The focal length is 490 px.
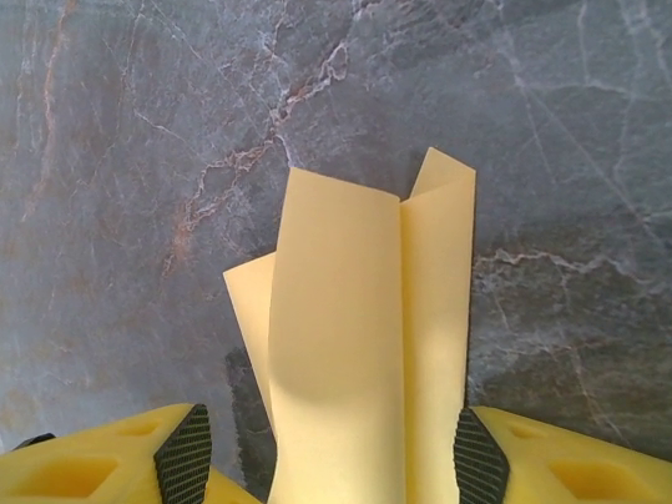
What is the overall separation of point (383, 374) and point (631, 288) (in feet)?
0.145

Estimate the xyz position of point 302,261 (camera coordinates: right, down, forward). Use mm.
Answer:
(-7, 2, 96)

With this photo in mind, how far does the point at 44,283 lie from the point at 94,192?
117mm

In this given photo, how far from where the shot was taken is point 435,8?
0.079 m

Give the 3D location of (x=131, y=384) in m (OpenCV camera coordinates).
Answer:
(-0.092, 0.060, 0.218)

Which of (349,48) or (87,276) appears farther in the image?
(87,276)

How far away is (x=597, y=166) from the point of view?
0.068m

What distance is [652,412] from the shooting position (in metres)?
0.071

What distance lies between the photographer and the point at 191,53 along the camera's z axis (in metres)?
0.128

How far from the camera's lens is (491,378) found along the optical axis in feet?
0.290

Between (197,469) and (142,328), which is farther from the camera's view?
(142,328)

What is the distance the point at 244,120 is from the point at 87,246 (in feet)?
0.442

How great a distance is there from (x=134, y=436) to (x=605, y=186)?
8.0 cm

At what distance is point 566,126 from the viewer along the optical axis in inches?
2.75

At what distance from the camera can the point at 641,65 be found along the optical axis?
62 millimetres

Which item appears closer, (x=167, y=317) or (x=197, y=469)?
(x=197, y=469)

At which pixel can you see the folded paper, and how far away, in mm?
(352, 358), 93 mm

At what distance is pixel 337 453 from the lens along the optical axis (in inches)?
3.93
